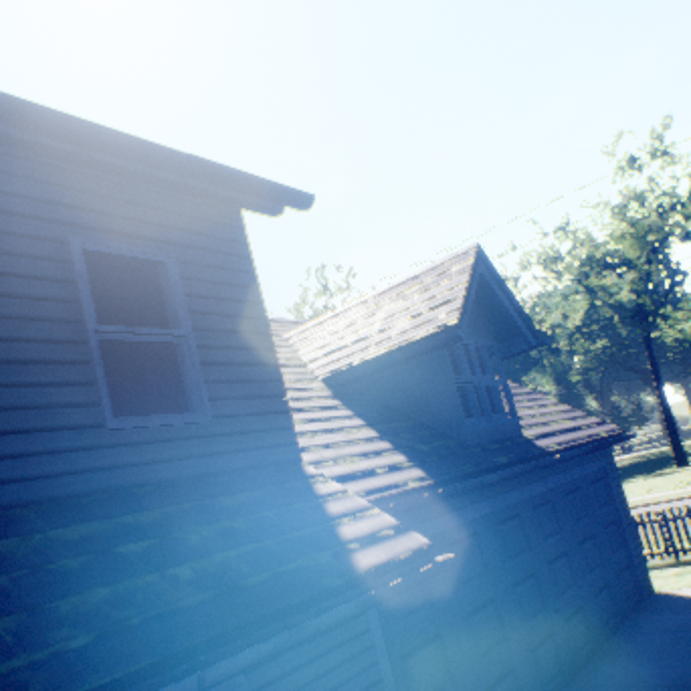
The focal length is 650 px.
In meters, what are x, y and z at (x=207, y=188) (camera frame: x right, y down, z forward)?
(-1.35, -1.48, 6.51)

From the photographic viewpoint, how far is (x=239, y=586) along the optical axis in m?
4.03

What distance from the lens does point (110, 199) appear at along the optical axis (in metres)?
5.74

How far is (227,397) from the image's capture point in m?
5.96

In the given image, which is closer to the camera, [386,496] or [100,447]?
[100,447]

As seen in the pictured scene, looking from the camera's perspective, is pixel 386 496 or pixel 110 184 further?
pixel 386 496

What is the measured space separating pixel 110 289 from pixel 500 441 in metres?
6.78

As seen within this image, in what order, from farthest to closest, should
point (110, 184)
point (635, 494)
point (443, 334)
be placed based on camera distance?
point (635, 494) > point (443, 334) > point (110, 184)

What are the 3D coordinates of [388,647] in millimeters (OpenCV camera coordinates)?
(458, 3213, 6523)

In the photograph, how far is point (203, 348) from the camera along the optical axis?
5.94 metres

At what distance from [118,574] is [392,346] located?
6649mm

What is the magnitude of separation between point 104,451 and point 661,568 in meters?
14.9

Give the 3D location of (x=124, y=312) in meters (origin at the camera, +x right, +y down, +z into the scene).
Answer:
(-2.03, -0.27, 5.98)

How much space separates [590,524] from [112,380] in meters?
9.77

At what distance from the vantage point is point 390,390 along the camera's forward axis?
10498 millimetres

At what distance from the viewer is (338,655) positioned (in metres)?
5.87

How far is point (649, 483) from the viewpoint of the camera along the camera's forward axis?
37153 millimetres

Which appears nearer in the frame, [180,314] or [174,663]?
[174,663]

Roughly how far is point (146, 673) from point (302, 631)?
0.98 m

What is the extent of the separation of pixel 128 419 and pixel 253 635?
2.09 meters

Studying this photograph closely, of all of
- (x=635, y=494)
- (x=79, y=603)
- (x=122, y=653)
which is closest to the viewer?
(x=122, y=653)

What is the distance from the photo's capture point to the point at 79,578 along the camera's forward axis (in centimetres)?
365

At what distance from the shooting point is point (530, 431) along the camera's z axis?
11.7 metres
